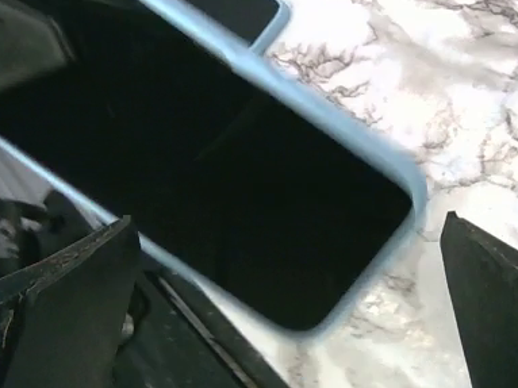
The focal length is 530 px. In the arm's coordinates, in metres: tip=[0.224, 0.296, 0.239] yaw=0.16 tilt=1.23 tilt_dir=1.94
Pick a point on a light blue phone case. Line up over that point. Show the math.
Light blue phone case: at (248, 65)
Going straight down, the gripper lands at: (302, 237)
Offset right in the picture ≈ 0.004 m
Offset up in the picture ≈ 0.040 m
Picture right, in the arm's axes = (cos(yaw), sin(yaw)) = (cos(0.16), sin(0.16)) = (0.987, 0.159)
Picture up, in the arm's axes = (-sin(yaw), cos(yaw)) = (-0.159, 0.987)
Move = offset right × picture right + offset up × picture up = 0.004 × (0.987, 0.159) + 0.040 × (-0.159, 0.987) = (-0.002, 0.040) m
New position = tip + move = (0.224, 0.296) + (-0.002, 0.040) = (0.222, 0.336) m
Length of the move = √((-0.002)² + 0.040²) = 0.040 m
Lined up before moving (within 0.02 m)? 0.040 ≥ 0.02, so no
